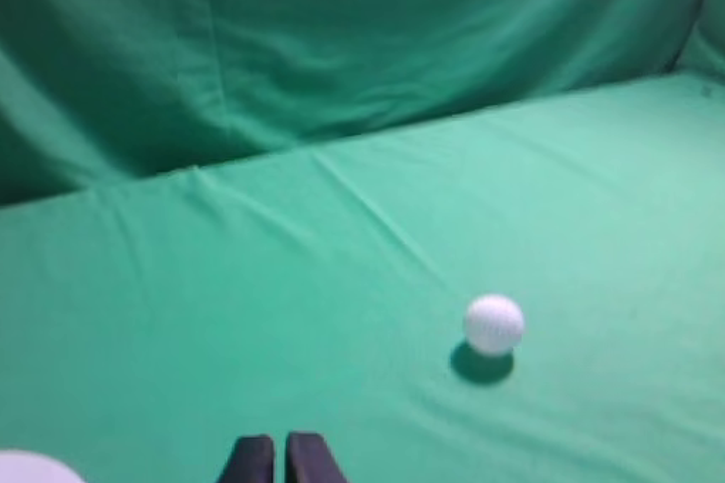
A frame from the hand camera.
With fingers that open to 0.06 m, is the white dimpled ball narrow enough for the gripper to close around it? Yes.
In which horizontal direction must the white dimpled ball be translated to be centred in the frame? Left.
